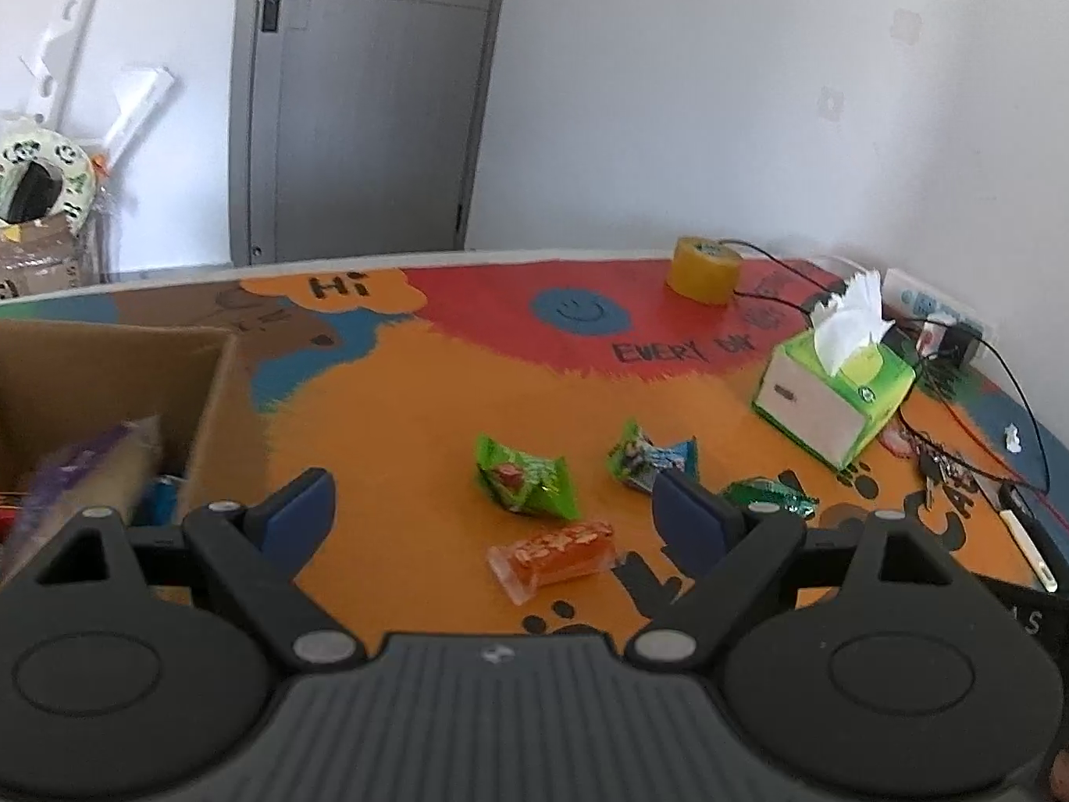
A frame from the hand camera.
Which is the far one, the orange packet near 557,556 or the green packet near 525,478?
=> The green packet is the farther one.
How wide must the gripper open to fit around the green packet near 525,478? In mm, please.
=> Roughly 33 millimeters.
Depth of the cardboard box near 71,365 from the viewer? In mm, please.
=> Somewhere near 222 millimeters.
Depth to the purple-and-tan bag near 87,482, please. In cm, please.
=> The camera is 18.4 centimeters from the purple-and-tan bag near 87,482.
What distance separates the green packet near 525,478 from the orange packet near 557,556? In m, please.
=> They're about 0.051 meters apart.
